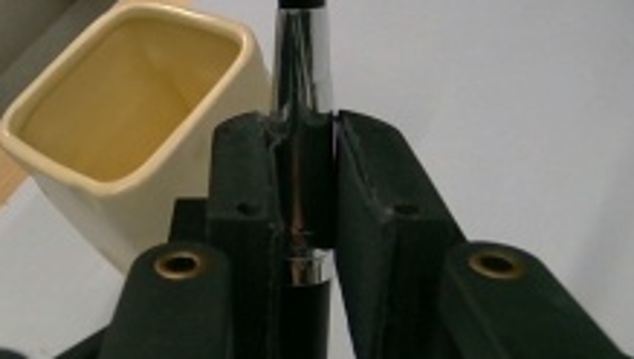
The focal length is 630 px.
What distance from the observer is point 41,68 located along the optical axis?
4.985 ft

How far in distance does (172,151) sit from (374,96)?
0.166m

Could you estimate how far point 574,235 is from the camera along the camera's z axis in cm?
26.3

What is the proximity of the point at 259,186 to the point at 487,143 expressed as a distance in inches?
9.15

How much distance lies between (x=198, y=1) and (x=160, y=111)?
0.178 m

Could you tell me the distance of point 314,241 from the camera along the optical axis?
0.096 meters

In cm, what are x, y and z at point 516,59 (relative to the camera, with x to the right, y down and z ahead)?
(9.9, -6.1, 32.4)

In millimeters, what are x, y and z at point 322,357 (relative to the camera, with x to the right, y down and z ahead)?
(1, 27, 99)

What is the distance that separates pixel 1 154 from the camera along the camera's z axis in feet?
1.332

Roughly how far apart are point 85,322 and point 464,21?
251mm

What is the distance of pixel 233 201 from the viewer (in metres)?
0.080

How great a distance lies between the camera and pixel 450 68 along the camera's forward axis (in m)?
0.331

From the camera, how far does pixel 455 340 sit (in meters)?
0.071

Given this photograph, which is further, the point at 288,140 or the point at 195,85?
the point at 195,85

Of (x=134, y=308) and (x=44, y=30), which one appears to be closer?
(x=134, y=308)

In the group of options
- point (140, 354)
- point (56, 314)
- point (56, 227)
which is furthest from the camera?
point (56, 227)

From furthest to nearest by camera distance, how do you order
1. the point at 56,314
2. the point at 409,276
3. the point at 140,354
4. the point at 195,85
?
the point at 56,314 > the point at 195,85 > the point at 409,276 > the point at 140,354

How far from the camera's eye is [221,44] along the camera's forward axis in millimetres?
228

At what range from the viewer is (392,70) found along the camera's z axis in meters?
0.341

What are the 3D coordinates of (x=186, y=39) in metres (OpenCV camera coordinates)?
(-0.051, -0.055, 0.239)

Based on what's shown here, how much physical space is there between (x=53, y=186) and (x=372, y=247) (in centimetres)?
15.8

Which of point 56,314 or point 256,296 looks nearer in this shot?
point 256,296
